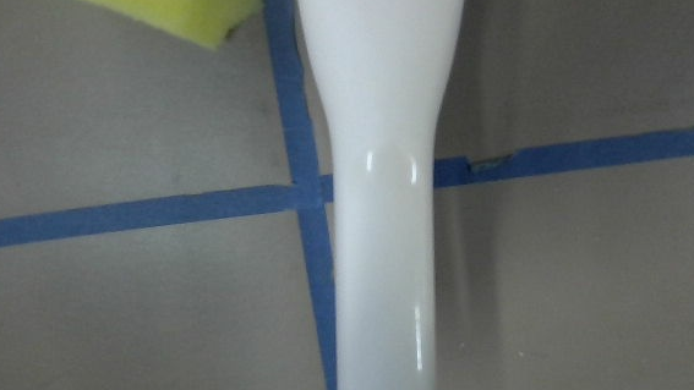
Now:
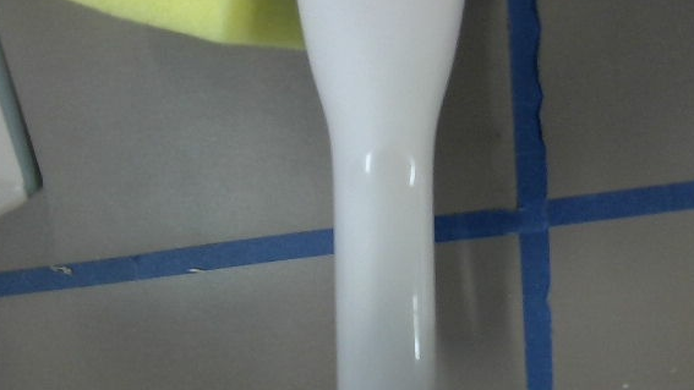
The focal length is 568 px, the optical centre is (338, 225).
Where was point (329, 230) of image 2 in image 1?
[105, 206]
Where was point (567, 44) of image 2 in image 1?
hidden
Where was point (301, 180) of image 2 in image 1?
[70, 154]
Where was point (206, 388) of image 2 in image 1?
out of view
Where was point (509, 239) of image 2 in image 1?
[288, 215]
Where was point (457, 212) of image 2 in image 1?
[232, 187]
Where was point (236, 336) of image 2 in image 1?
[22, 318]
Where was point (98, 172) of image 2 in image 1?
out of view
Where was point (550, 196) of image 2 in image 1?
[321, 171]
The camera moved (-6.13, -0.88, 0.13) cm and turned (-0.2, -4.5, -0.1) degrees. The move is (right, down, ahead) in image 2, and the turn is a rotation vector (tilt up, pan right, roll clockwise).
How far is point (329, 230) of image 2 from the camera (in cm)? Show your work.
Same point in image 1: (105, 206)
Lens distortion: small
With the camera's turn undone = (105, 206) rotated by (0.2, 4.5, 0.1) degrees = (156, 204)
Disparity in x = 156 - 329 = -173 px
Pixels from centre = 156 - 338 = -182 px
Depth = (focal length * move right - pixels from centre * move ahead) / disparity = (568 * (-6.13) - (-182) * 0.13) / (-173) = (-3481.84 - (-23.66)) / (-173) = -3458.18 / (-173) = 20.0 cm
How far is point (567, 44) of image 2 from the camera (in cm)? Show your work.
Same point in image 1: hidden, so can't triangulate
Depth: about 17.2 cm
